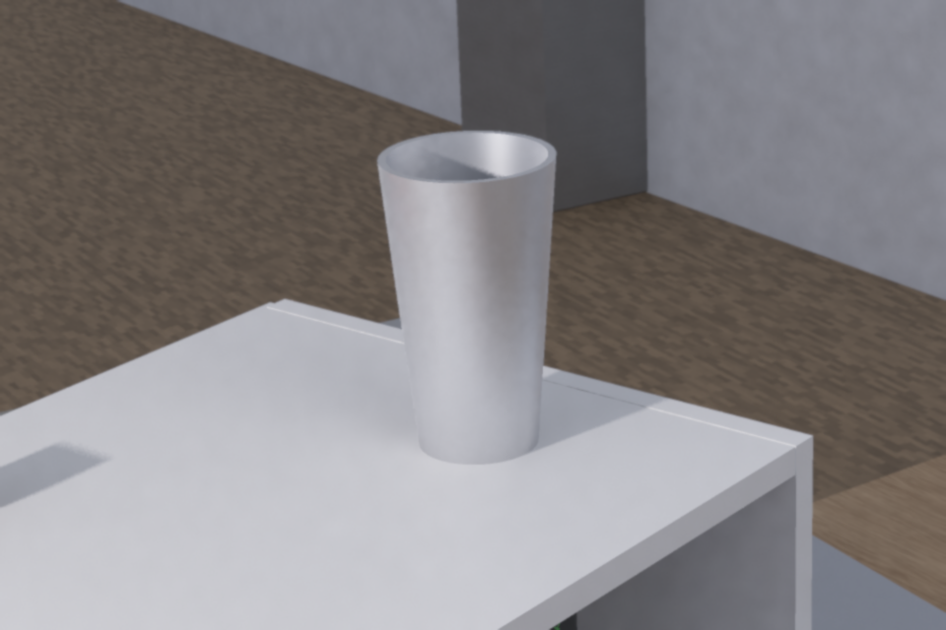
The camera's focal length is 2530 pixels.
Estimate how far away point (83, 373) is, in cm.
353.7
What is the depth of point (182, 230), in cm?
411.5
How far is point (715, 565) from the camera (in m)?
1.003
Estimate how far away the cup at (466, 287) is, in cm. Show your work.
Actual size ≈ 12.7 cm
Opposite edges: (466, 131), (466, 464)
Apparent size = 464 − 131 = 333 px
Distance from the camera = focal length × actual size ÷ apparent size = 2530 × 12.7 ÷ 333 = 96.5 cm
